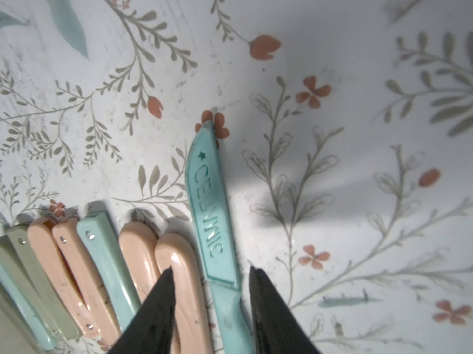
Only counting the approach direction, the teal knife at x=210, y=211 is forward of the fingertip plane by 2.6 centimeters.
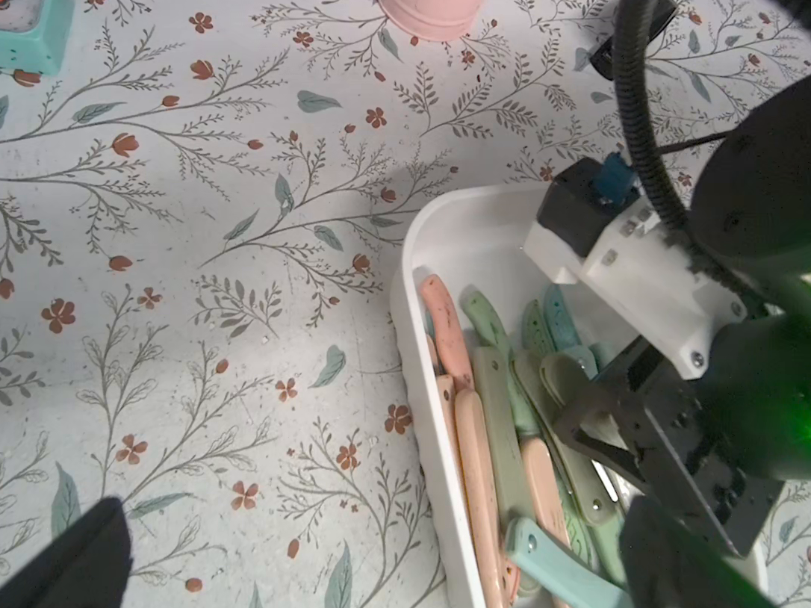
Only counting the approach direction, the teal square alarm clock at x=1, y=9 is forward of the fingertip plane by 26.2 centimeters.
